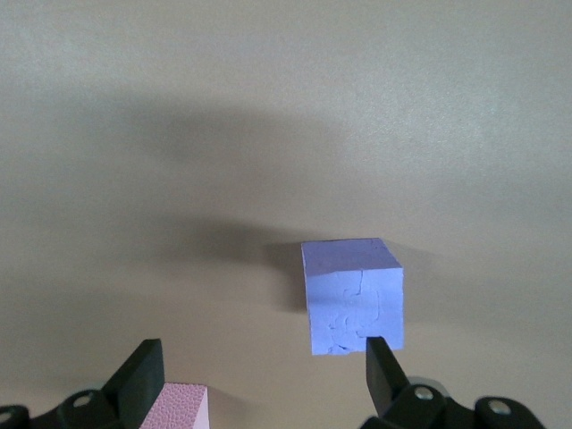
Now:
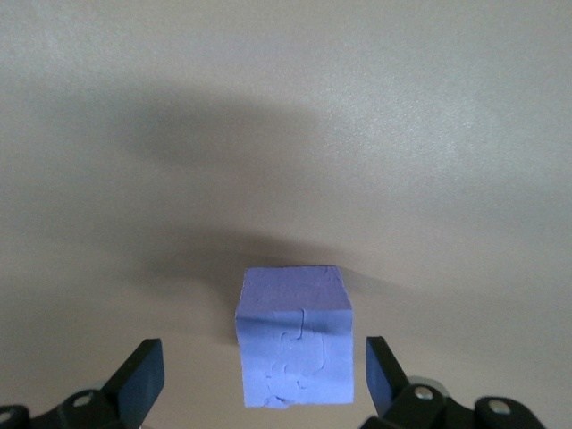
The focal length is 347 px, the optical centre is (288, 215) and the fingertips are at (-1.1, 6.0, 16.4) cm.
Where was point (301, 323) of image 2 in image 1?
[360, 281]
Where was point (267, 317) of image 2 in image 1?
[332, 276]
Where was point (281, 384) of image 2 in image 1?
[342, 334]
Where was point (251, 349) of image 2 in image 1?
[318, 304]
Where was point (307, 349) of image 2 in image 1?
[364, 303]
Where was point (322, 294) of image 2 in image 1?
[373, 258]
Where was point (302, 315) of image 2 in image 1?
[361, 274]
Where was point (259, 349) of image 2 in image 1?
[325, 304]
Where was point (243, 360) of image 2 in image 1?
[312, 314]
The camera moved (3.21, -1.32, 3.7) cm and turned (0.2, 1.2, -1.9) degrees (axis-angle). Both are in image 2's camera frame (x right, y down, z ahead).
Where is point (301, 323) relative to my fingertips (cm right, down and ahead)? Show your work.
Same point in image 1: (360, 281)
Lens distortion: small
With the camera's turn undone = (360, 281) rotated by (-0.2, -1.2, 1.9) degrees = (350, 284)
Disparity in x = 350 - 301 = 49 px
Pixels from centre = 350 - 288 = 62 px
Depth = (focal length · move right - pixels from centre · move ahead) / disparity = (347 · 3.21 - 62 · 3.7) / 49 = (1113.87 - 229.4) / 49 = 884.47 / 49 = 18.1 cm
Right of the camera = (x - centre x) · depth / focal length = (301 - 288) · 18.1 / 347 = 0.7 cm
Down from the camera = (y - centre y) · depth / focal length = (323 - 215) · 18.1 / 347 = 5.6 cm
From the fingertips = (right, down, depth) - fingertips = (0.7, 5.6, 18.1) - (-1.1, 6.0, 16.4) = (1.8, -0.4, 1.7) cm
Would the fingertips close on that exact spot? no
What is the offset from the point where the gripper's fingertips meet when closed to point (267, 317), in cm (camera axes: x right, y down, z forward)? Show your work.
Same point in image 1: (332, 276)
Lens distortion: small
With the camera's turn undone = (332, 276) rotated by (-0.2, -1.2, 1.9) degrees = (323, 278)
Disparity in x = 323 - 267 = 56 px
Pixels from centre = 323 - 288 = 35 px
Depth = (focal length · move right - pixels from centre · move ahead) / disparity = (347 · 3.21 - 35 · 3.7) / 56 = (1113.87 - 129.5) / 56 = 984.37 / 56 = 17.6 cm
Right of the camera = (x - centre x) · depth / focal length = (267 - 288) · 17.6 / 347 = -1.1 cm
Down from the camera = (y - centre y) · depth / focal length = (317 - 215) · 17.6 / 347 = 5.2 cm
From the fingertips = (right, down, depth) - fingertips = (-1.1, 5.2, 17.6) - (-1.1, 6.0, 16.4) = (0.0, -0.8, 1.2) cm
Would the fingertips close on that exact spot? maybe
